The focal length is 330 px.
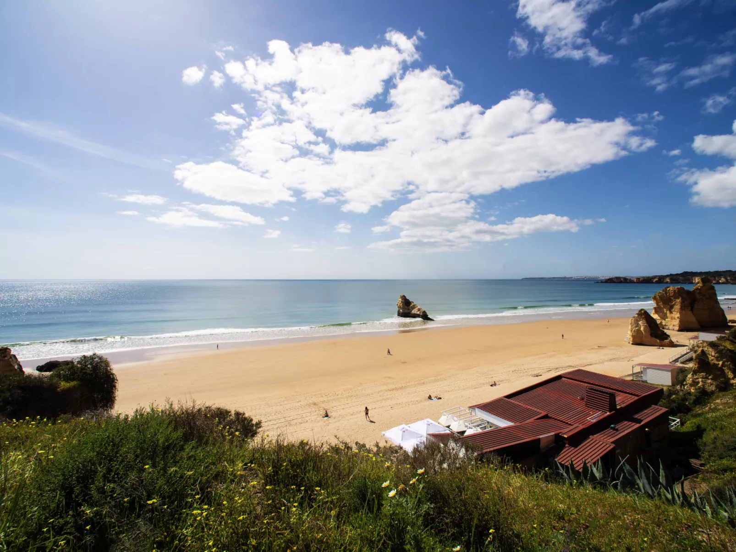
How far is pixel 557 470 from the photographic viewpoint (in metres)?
7.98

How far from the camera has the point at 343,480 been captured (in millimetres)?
4652

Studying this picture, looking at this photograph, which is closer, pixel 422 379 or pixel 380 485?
pixel 380 485

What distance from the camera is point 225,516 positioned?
323cm

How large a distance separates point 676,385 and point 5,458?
70.4 feet

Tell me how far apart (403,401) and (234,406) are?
855 cm

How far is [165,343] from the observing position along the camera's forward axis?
33312 mm

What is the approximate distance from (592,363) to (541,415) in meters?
17.2

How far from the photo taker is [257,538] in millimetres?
3119

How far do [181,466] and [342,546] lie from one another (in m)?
2.36

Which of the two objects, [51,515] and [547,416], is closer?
[51,515]

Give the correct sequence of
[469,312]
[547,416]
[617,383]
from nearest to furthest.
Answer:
[547,416] < [617,383] < [469,312]

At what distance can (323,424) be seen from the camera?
551 inches

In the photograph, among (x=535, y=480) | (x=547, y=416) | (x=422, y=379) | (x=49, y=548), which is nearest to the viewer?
(x=49, y=548)

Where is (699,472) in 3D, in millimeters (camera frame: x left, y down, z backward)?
(-8160, 4850, -8016)

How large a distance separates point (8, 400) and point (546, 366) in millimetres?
27580

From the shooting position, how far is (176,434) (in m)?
4.92

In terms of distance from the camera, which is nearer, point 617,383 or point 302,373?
point 617,383

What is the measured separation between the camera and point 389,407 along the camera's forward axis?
52.2 feet

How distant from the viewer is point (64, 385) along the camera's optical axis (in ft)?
42.0

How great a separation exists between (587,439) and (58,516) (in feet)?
36.0

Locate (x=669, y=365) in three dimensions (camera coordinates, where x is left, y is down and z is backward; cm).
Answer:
(-1536, 457, -1658)

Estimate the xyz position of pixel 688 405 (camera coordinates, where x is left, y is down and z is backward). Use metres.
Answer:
(-12.08, 4.89, -12.29)
